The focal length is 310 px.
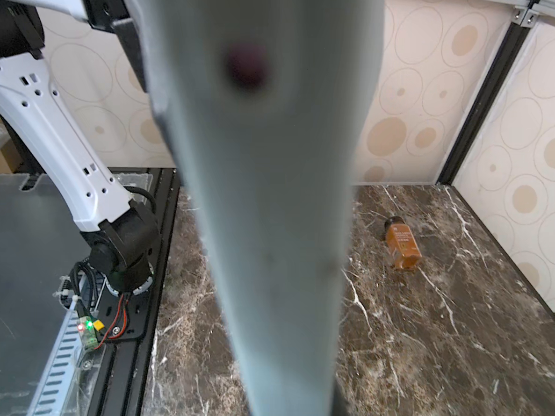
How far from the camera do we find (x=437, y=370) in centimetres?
47.0

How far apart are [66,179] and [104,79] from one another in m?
0.336

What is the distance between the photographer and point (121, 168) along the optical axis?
0.763m

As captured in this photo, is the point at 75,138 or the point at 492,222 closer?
the point at 75,138

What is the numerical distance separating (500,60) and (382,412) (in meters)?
0.733

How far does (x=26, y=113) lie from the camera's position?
14.00 inches

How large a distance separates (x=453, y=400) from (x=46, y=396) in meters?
0.551

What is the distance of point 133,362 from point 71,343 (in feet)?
0.306

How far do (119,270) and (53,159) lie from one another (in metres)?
0.162

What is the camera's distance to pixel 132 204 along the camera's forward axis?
1.499 ft

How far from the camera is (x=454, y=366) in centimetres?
47.6

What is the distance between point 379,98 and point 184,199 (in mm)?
500

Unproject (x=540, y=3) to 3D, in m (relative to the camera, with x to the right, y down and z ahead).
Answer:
(0.527, -0.384, 0.592)

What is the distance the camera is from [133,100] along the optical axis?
26.65 inches

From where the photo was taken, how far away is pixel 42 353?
45.4 cm

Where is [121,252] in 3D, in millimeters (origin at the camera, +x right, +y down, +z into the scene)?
(-205, 56, 434)

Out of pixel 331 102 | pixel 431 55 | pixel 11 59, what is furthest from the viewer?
pixel 431 55

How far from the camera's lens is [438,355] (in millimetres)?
488

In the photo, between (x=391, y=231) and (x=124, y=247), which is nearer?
(x=124, y=247)

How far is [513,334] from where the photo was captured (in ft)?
1.718

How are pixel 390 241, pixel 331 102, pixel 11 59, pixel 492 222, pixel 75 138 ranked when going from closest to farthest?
pixel 331 102 → pixel 11 59 → pixel 75 138 → pixel 390 241 → pixel 492 222

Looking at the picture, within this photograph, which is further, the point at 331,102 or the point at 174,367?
the point at 174,367

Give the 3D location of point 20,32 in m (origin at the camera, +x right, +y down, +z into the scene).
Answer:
(-0.247, -0.159, 0.325)
